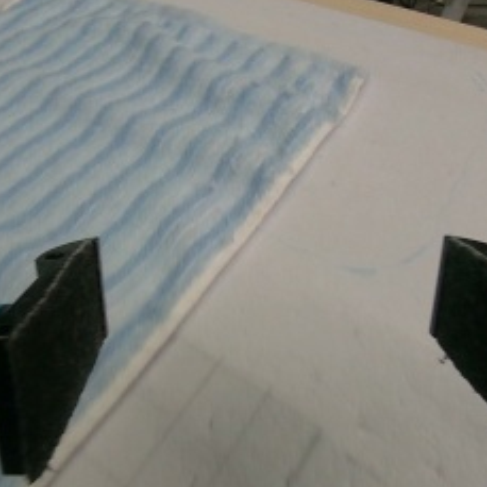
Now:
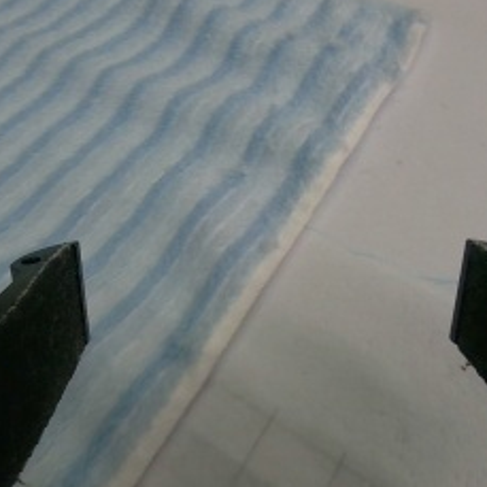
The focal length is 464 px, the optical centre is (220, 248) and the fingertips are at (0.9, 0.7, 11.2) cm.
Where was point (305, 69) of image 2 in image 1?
[265, 110]
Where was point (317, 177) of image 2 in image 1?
[268, 192]
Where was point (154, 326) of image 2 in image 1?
[134, 295]
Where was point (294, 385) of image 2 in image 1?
[238, 340]
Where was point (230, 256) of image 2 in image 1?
[197, 247]
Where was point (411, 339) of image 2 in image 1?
[330, 310]
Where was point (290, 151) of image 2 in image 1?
[248, 172]
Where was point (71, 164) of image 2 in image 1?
[76, 177]
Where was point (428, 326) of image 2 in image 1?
[343, 302]
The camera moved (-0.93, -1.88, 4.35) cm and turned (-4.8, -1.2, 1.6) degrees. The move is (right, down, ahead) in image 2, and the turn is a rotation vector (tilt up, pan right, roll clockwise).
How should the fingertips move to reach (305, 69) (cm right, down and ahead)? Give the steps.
In image 1: (265, 110)
Lens distortion: small
Without the rotation = (265, 110) rotated by (4.8, 1.2, -1.6) degrees = (272, 65)
Shift in x = 272 − 305 = -33 px
Pixels from centre = 272 − 220 = 52 px
Depth = (focal length × move right − pixels from centre × move ahead) / shift = (464 × (-0.93) − 52 × 4.35) / (-33) = (-431.52 − 226.2) / (-33) = -657.72 / (-33) = 19.9 cm
Right of the camera = (x − centre x) × depth / focal length = (305 − 220) × 19.9 / 464 = 3.6 cm
Down from the camera = (y − centre y) × depth / focal length = (69 − 248) × 19.9 / 464 = -7.7 cm
From the fingertips = (right, down, depth) − fingertips = (3.6, -7.7, 19.9) − (0.9, 0.7, 11.2) = (2.7, -8.4, 8.7) cm
Between the fingers? no
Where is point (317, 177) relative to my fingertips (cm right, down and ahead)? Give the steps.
In image 1: (268, 192)
Lens distortion: small
Without the rotation = (268, 192) rotated by (4.8, 1.2, -1.6) degrees = (276, 150)
Shift in x = 276 − 317 = -41 px
Pixels from centre = 276 − 220 = 56 px
Depth = (focal length × move right − pixels from centre × move ahead) / shift = (464 × (-0.93) − 56 × 4.35) / (-41) = (-431.52 − 243.6) / (-41) = -675.12 / (-41) = 16.5 cm
Right of the camera = (x − centre x) × depth / focal length = (317 − 220) × 16.5 / 464 = 3.4 cm
Down from the camera = (y − centre y) × depth / focal length = (177 − 248) × 16.5 / 464 = -2.5 cm
From the fingertips = (right, down, depth) − fingertips = (3.4, -2.5, 16.5) − (0.9, 0.7, 11.2) = (2.5, -3.2, 5.3) cm
Between the fingers? no
